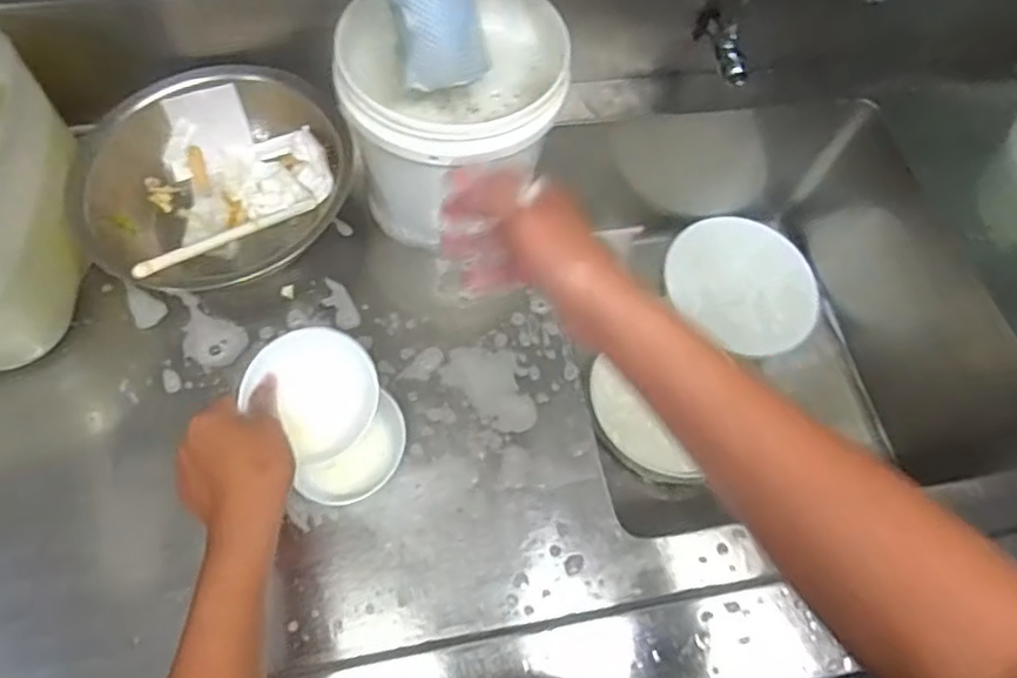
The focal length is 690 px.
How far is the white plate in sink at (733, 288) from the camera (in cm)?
106.6
